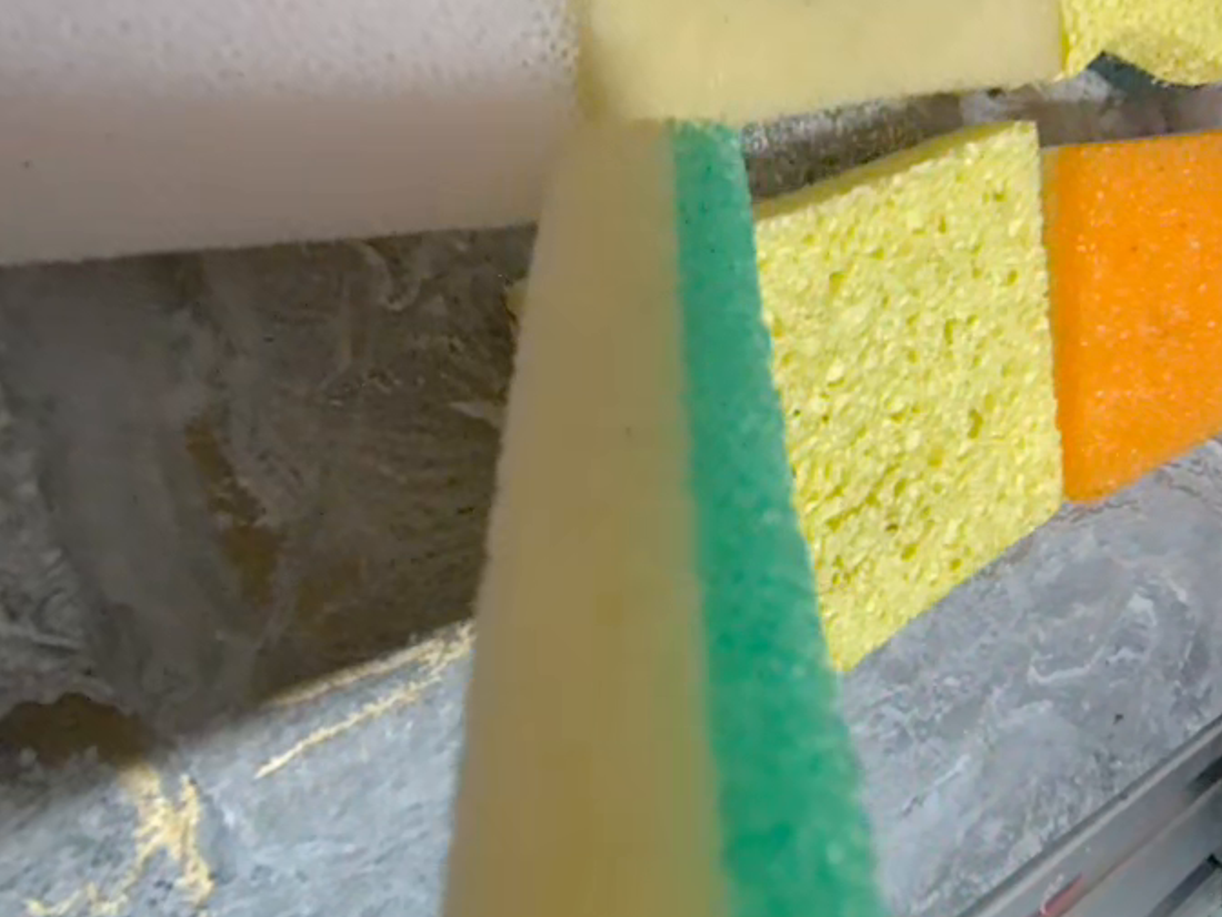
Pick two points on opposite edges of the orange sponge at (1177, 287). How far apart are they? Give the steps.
True size: about 6.8 cm
Opposite edges: (1166, 136), (1189, 449)
Apparent size = sqrt((1189 - 1166)^2 + (449 - 136)^2) = 314 px
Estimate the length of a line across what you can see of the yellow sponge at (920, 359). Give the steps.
True size: about 7.6 cm
Opposite edges: (890, 159), (955, 584)
Apparent size = sqrt((955 - 890)^2 + (584 - 159)^2) = 430 px
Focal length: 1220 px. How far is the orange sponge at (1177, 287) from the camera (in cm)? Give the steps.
Distance from the camera = focal length * true size / apparent size = 1220 * 6.8 / 314 = 26.4 cm
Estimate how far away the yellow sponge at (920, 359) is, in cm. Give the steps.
Distance from the camera = focal length * true size / apparent size = 1220 * 7.6 / 430 = 21.6 cm
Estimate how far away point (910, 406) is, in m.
0.219
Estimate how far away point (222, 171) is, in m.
0.128
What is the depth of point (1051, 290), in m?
0.251
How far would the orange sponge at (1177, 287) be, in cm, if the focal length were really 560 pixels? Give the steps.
Distance from the camera = focal length * true size / apparent size = 560 * 6.8 / 314 = 12.1 cm
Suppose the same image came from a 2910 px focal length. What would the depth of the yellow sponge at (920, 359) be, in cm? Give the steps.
Distance from the camera = focal length * true size / apparent size = 2910 * 7.6 / 430 = 51.4 cm
